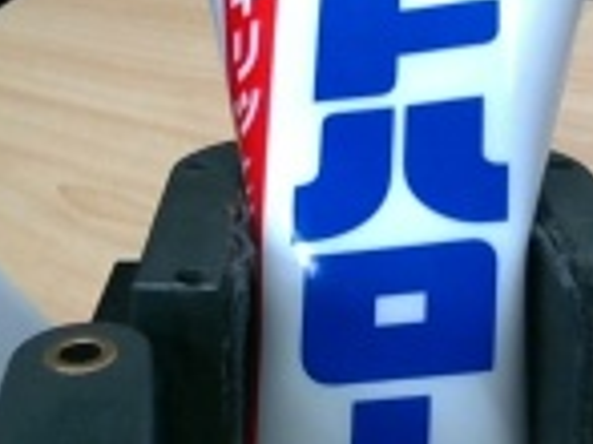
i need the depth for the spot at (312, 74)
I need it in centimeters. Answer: 9 cm
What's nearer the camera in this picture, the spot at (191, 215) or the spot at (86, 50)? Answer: the spot at (191, 215)
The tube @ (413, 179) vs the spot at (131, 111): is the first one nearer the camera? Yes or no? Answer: yes
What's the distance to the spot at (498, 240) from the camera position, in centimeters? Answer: 8 cm
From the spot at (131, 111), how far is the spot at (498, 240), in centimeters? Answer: 31 cm
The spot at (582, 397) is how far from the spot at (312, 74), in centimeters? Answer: 4 cm
